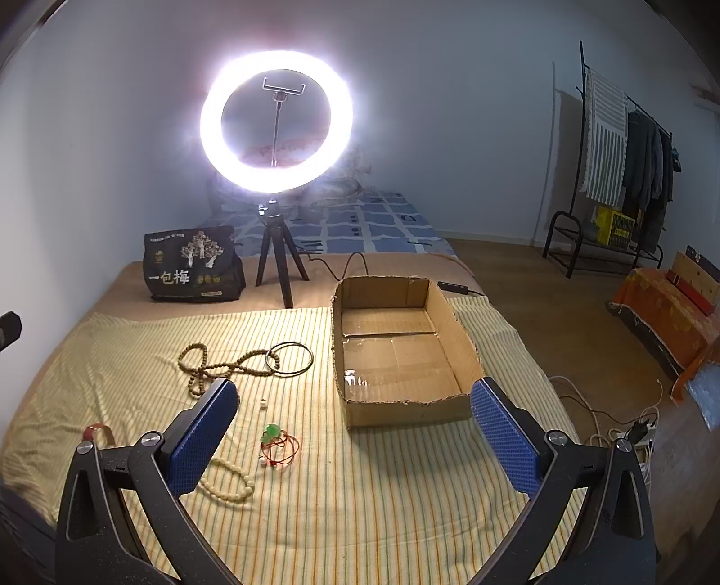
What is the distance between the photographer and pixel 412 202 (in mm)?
1719

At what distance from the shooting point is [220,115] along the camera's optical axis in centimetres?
34.5

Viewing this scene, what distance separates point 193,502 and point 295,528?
11.4 centimetres

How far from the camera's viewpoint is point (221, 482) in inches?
8.88

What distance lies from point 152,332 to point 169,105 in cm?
89.5

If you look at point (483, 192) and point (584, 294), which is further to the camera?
point (483, 192)

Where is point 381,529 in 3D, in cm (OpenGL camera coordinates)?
(2.7, -22.0, -19.6)

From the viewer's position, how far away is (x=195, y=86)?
79.9 cm

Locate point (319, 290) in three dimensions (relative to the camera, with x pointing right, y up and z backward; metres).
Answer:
(-0.071, 0.018, -0.574)

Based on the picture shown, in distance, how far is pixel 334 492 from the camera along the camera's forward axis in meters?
0.231

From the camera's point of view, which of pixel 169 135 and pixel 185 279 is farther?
pixel 169 135

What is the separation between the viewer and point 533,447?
58 millimetres

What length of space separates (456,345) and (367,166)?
103.2 cm

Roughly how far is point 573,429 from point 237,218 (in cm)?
128.0

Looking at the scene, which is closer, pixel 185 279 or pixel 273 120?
pixel 273 120

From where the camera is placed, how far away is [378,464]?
0.261m

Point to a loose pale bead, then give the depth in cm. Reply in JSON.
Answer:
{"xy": [263, 403], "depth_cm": 32.1}

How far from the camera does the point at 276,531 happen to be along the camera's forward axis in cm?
18.9
